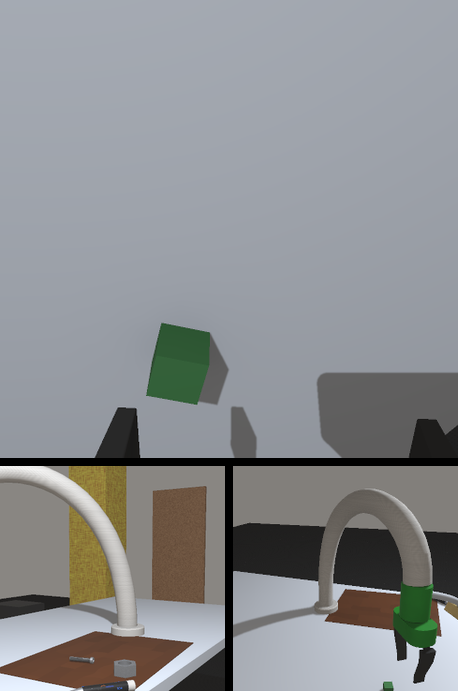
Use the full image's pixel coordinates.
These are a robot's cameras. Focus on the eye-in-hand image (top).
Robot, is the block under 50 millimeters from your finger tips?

nope

